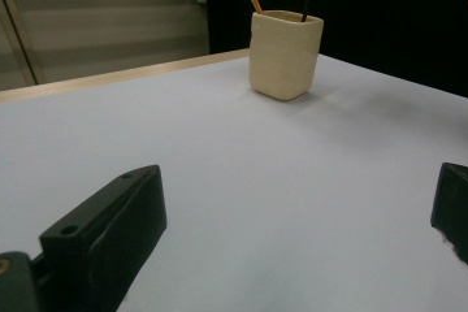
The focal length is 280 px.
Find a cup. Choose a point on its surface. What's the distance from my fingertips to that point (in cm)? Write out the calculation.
Where the fingertips would meet: at (296, 172), depth ≈ 11.2 cm
Cup: at (284, 55), depth ≈ 37.5 cm
Ahead = object depth - fingertip depth = 37.5 - 11.2 = 26.3 cm
Right of the fingertips ≈ 0.8 cm
Down from the fingertips ≈ -14.1 cm
Total distance = √(ahead² + right² + down²) = √(26.3² + 0.8² + (-14.1)²) = 29.9 cm
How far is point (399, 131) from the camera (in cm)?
38.1
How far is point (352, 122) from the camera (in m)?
0.388
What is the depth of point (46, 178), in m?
0.236
